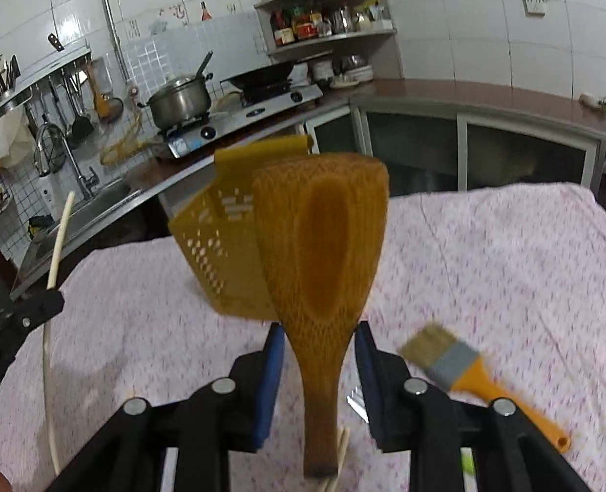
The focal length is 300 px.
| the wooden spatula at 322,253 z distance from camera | 9.5 cm |
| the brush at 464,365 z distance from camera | 20.4 cm |
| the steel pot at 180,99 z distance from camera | 95.0 cm |
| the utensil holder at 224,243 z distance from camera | 25.8 cm |
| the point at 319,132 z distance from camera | 120.5 cm |
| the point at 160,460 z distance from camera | 5.8 cm |
